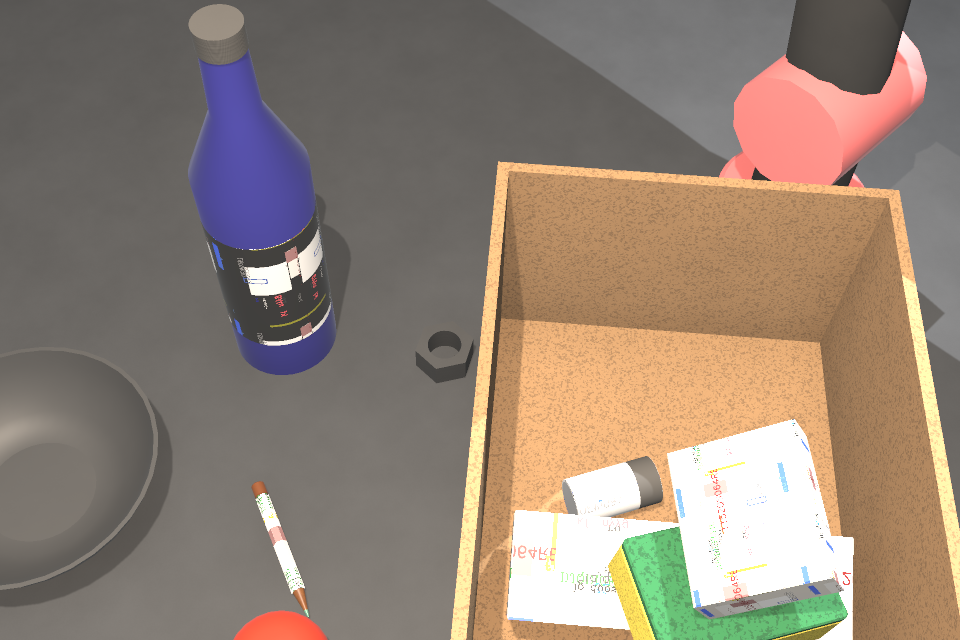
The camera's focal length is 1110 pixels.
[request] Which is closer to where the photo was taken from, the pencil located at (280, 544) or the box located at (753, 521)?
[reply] box
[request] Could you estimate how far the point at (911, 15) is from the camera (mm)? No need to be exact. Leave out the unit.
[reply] 1077
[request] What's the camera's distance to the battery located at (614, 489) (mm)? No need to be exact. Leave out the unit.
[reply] 743
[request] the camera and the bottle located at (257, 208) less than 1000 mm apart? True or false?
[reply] True.
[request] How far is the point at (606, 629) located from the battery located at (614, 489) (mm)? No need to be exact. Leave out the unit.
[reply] 90
